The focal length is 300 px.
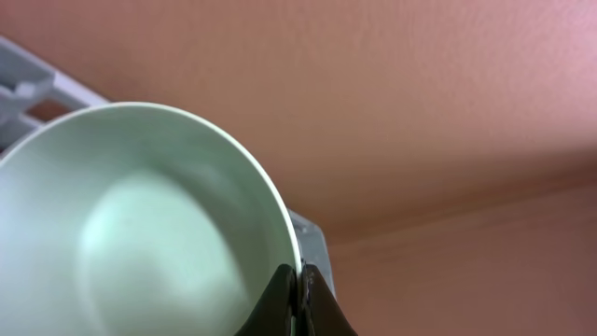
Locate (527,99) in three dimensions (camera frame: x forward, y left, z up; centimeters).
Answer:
(28.6, -22.2, 6.5)

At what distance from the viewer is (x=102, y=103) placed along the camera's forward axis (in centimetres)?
17.0

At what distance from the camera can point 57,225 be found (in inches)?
4.64

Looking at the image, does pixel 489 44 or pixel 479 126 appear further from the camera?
pixel 479 126

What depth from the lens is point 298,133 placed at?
0.943 feet

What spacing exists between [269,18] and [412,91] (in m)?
0.139

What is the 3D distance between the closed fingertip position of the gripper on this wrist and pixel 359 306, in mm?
599

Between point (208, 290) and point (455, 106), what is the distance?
0.865 ft

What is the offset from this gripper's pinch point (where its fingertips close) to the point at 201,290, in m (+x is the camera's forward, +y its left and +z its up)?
(0.036, 0.041, -0.019)

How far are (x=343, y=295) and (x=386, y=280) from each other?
0.096 metres

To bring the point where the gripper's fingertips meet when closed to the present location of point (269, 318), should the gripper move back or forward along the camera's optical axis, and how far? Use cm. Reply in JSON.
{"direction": "back", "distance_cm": 3.4}

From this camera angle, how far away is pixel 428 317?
570 mm

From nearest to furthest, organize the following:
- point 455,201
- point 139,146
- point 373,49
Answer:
point 139,146, point 373,49, point 455,201

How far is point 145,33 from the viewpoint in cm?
17.7

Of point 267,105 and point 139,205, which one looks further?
point 267,105

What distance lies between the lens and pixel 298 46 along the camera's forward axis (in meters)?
0.198

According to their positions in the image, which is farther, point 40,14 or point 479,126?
point 479,126

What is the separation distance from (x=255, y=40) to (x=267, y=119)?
82 millimetres

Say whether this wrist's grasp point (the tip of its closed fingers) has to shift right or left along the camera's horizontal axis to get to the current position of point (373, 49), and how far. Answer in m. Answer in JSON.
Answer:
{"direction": "right", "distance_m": 0.054}

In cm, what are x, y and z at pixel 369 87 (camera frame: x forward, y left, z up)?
(24.2, -6.0, 6.4)

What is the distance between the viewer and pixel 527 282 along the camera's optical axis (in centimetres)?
53.3

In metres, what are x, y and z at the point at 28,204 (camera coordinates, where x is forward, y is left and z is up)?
(0.109, 0.097, -0.014)

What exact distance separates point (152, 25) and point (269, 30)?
67 mm

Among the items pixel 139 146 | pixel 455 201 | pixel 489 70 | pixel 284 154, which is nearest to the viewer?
pixel 139 146

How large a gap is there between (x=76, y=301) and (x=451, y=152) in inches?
14.94

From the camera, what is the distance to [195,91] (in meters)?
0.223

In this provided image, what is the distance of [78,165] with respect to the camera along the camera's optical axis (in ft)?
0.371
